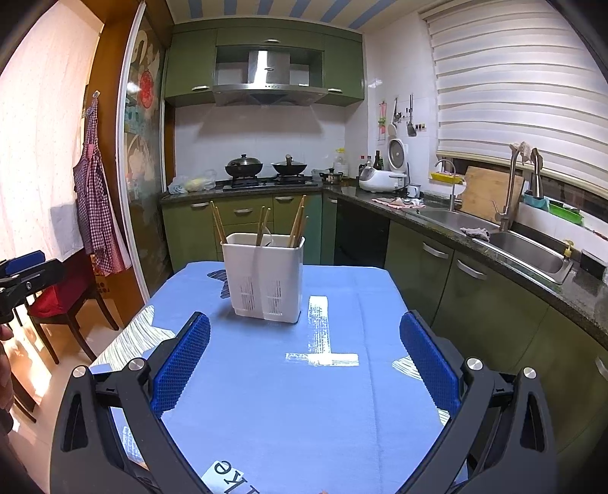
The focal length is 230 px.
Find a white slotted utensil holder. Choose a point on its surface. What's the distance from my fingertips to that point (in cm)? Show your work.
Where the fingertips would meet: pixel (304, 315), depth ≈ 12.9 cm
White slotted utensil holder: pixel (264, 279), depth ≈ 40.8 cm
Ahead = object depth − fingertip depth = 40.8 − 12.9 = 27.9 cm
Right of the fingertips ≈ -6.7 cm
Down from the fingertips ≈ 1.5 cm
Distance = √(ahead² + right² + down²) = √(27.9² + (-6.7)² + 1.5²) = 28.7 cm
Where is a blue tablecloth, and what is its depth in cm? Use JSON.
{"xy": [289, 380], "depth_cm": 31.2}
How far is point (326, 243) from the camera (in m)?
1.904
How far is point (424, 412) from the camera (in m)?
0.234
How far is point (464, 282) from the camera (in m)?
0.649
